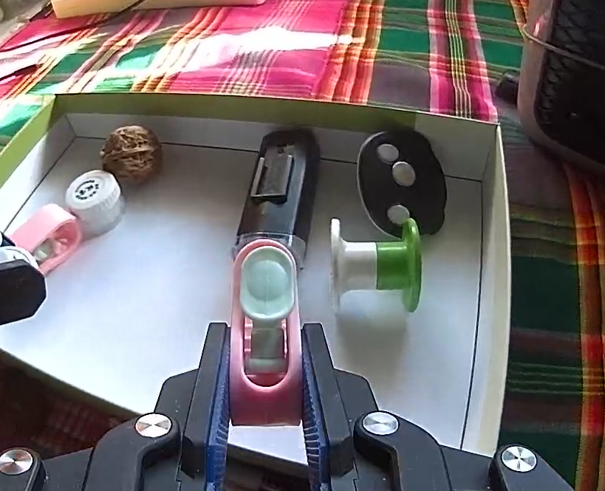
Measure how far the surface at (543,156) and the surface at (340,340) are from each other. Use millimetres. 146 mm
If I'm looking through this camera, how far away is the surface at (565,238) in millimetres? 182 mm
Tell me the distance from the viewpoint to the surface at (234,416). Use millimetres. 104 mm
Give me the depth of the surface at (586,248). Use millimetres. 177 mm
camera to the surface at (340,340) distance pls
Use millimetres. 164 mm
